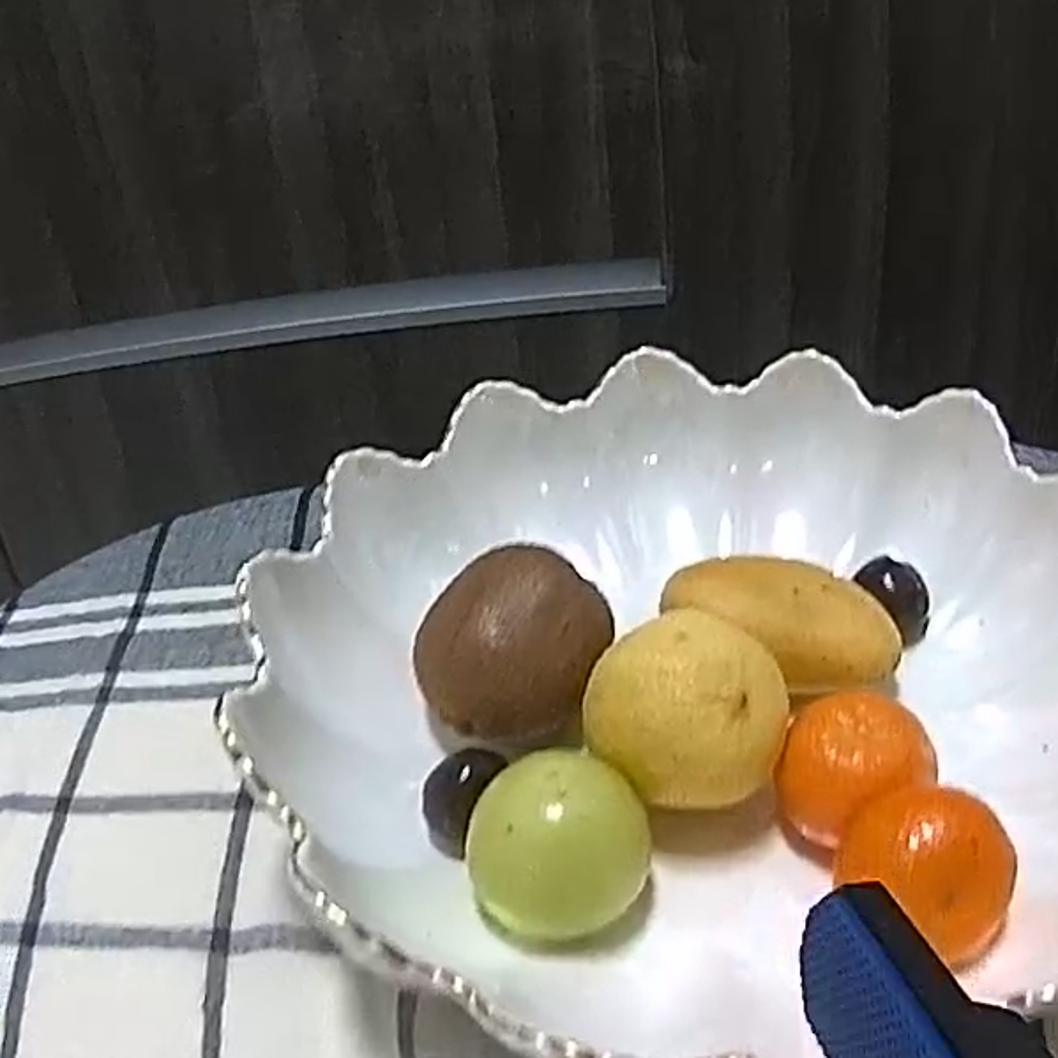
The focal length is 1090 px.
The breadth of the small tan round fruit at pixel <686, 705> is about 56mm.
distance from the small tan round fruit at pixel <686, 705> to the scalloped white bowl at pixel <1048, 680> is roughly 139mm
